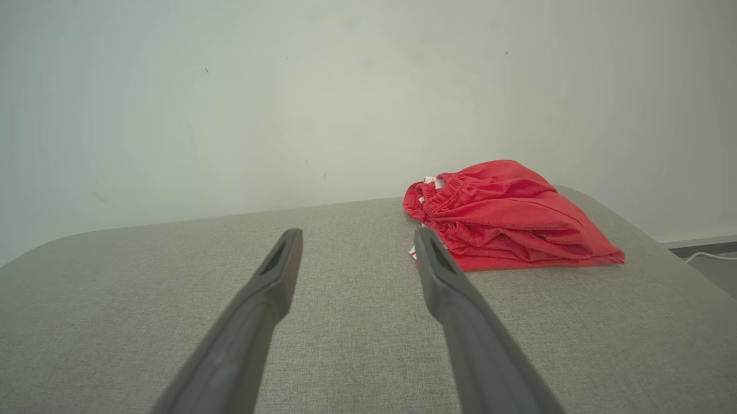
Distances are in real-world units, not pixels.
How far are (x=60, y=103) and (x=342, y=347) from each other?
2.544 ft

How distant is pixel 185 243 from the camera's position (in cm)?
40.6

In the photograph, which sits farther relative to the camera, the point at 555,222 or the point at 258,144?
the point at 258,144

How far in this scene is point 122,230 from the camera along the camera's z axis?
0.494 meters

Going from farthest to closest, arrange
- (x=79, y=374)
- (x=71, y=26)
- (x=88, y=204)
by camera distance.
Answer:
(x=88, y=204), (x=71, y=26), (x=79, y=374)

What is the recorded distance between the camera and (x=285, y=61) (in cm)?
51.7

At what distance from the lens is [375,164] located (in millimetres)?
601

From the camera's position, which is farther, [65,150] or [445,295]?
[65,150]

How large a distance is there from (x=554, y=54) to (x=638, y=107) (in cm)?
21.1

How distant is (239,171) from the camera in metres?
0.615

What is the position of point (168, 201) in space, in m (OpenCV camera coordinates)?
(-0.461, -0.008, 0.651)

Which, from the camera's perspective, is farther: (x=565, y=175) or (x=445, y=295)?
(x=565, y=175)

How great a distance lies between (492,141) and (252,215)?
48.1 cm

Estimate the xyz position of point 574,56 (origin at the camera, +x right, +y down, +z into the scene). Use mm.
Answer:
(376, -271, 500)

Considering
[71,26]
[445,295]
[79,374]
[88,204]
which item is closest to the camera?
[445,295]

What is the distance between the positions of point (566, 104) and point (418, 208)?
1.338ft

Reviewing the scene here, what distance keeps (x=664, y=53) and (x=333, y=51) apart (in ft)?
1.998

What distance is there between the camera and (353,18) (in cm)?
48.5

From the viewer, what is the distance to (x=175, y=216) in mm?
667

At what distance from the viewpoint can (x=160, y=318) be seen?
0.280m

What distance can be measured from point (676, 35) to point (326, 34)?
632 millimetres

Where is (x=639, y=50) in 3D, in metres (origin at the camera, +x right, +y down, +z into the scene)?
(0.496, -0.281, 0.488)

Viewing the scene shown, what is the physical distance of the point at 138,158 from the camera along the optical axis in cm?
60.6
